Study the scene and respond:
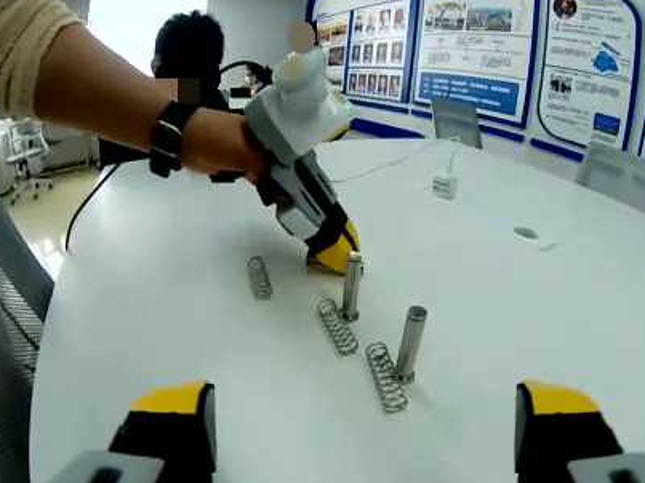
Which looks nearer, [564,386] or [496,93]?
[564,386]

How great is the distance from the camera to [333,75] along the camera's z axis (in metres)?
3.796

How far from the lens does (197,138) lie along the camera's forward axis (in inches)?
9.87

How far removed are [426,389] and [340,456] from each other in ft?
0.248

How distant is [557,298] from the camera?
0.939 feet

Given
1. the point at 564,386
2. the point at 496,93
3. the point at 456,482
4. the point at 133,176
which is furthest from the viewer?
the point at 496,93

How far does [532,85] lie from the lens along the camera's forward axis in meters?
1.743

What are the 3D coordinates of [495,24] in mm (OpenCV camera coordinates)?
(1191, -1567, 1818)

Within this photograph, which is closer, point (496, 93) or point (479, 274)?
point (479, 274)

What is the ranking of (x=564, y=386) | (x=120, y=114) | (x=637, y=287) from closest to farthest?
(x=564, y=386)
(x=120, y=114)
(x=637, y=287)

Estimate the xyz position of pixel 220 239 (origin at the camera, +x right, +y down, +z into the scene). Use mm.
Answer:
(-120, -2, 384)

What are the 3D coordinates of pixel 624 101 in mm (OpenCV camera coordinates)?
(1681, -795, 1203)

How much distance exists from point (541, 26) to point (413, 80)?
132.6 centimetres

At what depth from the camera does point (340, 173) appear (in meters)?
0.658

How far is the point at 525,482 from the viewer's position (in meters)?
0.085

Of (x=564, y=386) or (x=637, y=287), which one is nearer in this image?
(x=564, y=386)

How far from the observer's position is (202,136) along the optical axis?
9.88 inches

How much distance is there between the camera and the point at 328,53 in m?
3.783

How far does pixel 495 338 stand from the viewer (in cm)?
24.1

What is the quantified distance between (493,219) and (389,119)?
290.7 centimetres

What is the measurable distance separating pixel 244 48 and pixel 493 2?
10.831 feet

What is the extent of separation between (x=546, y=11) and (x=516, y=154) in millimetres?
1061

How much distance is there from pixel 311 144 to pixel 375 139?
0.844m
